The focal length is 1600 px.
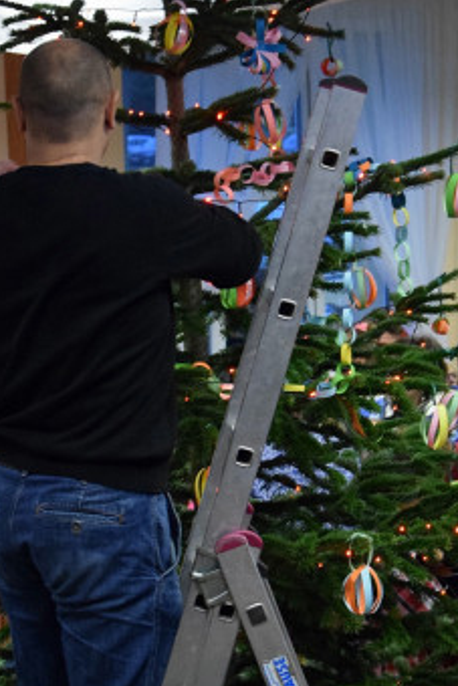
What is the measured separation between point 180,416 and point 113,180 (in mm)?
798

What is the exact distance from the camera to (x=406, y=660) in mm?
3349

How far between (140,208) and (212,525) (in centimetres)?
52

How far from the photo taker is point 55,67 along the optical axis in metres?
2.52

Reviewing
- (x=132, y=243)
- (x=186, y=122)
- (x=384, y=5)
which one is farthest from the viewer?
(x=384, y=5)

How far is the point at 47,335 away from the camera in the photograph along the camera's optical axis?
97.9 inches

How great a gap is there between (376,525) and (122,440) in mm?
868

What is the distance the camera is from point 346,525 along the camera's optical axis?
328 cm

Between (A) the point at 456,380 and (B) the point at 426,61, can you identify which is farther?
(B) the point at 426,61

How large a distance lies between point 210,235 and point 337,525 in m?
0.97

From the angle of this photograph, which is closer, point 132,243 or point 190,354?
point 132,243

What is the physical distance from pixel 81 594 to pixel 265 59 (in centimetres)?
141

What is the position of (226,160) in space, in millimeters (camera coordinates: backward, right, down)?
(-7519, -11, -850)

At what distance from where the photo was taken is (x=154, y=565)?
2.53 metres

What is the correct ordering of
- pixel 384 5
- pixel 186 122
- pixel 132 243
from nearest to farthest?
1. pixel 132 243
2. pixel 186 122
3. pixel 384 5

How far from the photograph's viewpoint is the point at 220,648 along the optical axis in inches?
98.0

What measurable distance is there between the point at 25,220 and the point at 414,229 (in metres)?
7.42

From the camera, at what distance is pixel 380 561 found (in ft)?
9.86

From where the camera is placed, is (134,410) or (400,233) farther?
(400,233)

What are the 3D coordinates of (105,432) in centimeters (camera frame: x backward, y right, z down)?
(-246, -19, 14)

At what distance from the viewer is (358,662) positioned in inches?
129

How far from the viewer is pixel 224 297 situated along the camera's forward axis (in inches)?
126

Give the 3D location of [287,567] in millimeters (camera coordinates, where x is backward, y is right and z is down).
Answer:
(-3088, 114, 437)
